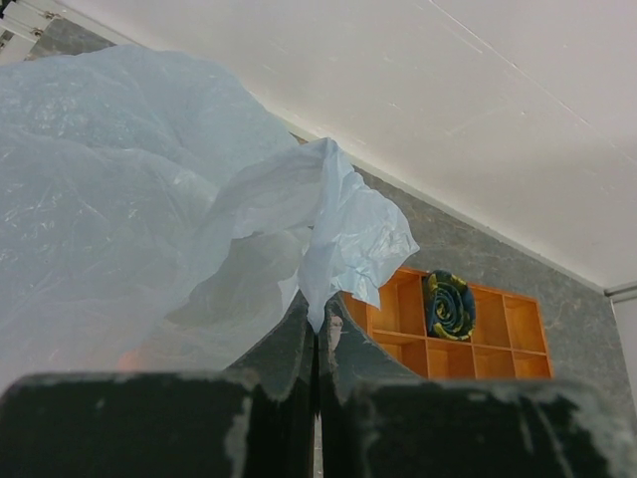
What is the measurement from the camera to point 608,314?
0.885 m

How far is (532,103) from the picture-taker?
1.782ft

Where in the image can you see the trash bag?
(74,219)

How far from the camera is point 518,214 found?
0.746 meters

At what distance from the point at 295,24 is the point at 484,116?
0.274 metres

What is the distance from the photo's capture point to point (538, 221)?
754 mm

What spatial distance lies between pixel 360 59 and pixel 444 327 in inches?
13.70

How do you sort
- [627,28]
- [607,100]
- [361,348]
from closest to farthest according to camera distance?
[361,348]
[627,28]
[607,100]

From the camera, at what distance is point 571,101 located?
534 millimetres

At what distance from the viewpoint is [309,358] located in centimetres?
9.0

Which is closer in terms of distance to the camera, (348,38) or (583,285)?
(348,38)

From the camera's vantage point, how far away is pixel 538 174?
655mm

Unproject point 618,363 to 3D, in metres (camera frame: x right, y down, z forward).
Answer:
(0.595, 0.248, 0.837)

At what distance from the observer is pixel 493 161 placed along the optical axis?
64.1cm

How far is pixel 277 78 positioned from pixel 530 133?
0.352 metres

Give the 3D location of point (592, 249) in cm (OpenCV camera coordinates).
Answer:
(52.4, 2.0, 81.0)

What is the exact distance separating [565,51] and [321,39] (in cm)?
27.7

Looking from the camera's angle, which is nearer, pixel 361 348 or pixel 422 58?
pixel 361 348
